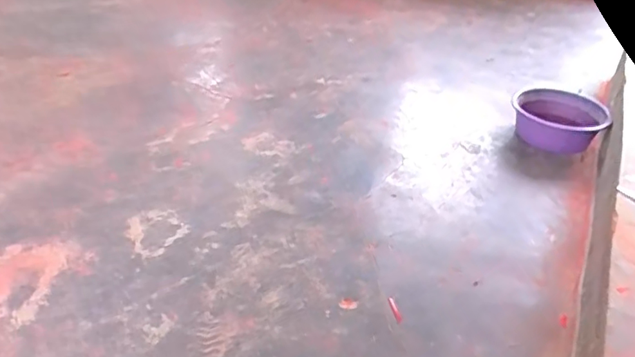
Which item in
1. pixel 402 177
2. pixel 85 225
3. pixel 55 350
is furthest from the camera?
pixel 402 177

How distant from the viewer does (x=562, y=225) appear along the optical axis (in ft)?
4.109

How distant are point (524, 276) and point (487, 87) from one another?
0.935 m

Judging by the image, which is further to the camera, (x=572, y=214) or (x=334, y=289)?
(x=572, y=214)

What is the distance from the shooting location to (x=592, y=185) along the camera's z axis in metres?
1.354

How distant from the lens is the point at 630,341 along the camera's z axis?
2.526 ft

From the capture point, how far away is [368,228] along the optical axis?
1189 mm

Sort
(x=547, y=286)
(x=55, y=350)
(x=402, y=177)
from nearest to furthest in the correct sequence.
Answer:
(x=55, y=350), (x=547, y=286), (x=402, y=177)

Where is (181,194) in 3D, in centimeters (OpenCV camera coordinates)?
(-35.3, 4.1, 132.4)

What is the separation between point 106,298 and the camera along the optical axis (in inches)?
41.82

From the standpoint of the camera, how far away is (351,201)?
1264 mm

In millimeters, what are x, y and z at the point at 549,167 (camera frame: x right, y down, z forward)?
(668, -32, 1461)

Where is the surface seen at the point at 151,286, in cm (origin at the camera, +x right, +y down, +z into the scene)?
(-34.9, 22.6, 106.5)

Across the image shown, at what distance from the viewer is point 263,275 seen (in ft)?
3.559

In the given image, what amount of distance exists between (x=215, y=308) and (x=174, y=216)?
31.1 cm

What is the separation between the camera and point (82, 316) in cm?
102.7

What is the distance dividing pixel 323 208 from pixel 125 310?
49.9cm

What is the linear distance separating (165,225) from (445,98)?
1.049 meters

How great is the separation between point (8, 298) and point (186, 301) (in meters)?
0.380

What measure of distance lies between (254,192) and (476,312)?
1.984 ft

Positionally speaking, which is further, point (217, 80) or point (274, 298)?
point (217, 80)

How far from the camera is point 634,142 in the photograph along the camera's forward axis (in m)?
1.254
